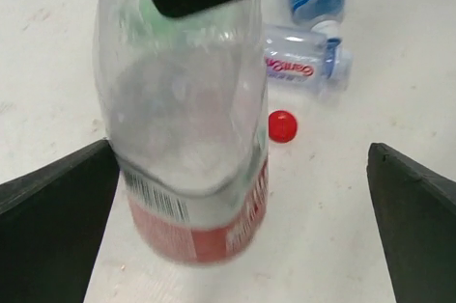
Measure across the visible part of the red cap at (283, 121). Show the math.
Actual size: about 3.1 cm
Edges: (283, 110), (283, 142)
Size in the image = 142 - 110 = 32 px
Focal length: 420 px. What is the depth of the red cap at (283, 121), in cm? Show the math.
Distance = focal length * actual size / size in the image = 420 * 3.1 / 32 = 40.7 cm
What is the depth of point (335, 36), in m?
0.453
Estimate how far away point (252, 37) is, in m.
0.115
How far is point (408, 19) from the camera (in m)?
0.508
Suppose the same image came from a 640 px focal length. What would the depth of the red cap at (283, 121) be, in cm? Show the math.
Distance = focal length * actual size / size in the image = 640 * 3.1 / 32 = 62.0 cm
